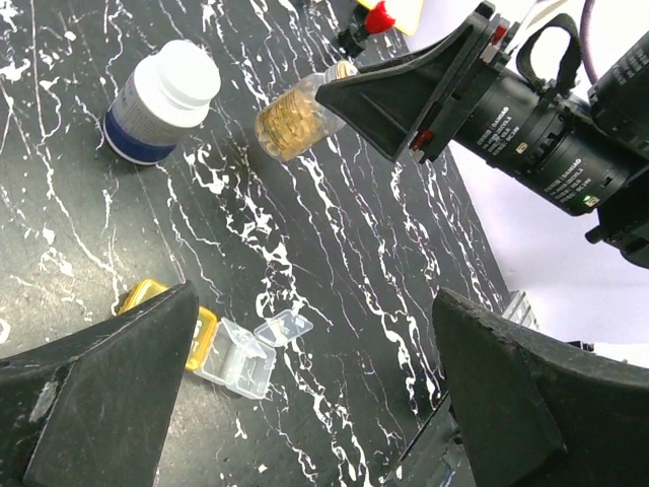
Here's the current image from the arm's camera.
By my estimate, the point at (521, 465) is 3.3 inches from the camera.
The scene depth at the point at (136, 20) is 12.9 inches.
Of the point at (397, 332) and the point at (40, 195), the camera is closer to the point at (40, 195).
Of the point at (295, 130) and the point at (50, 446), the lower depth value goes to the point at (50, 446).
distance from the point at (136, 20) to the point at (521, 465) is roughly 15.3 inches
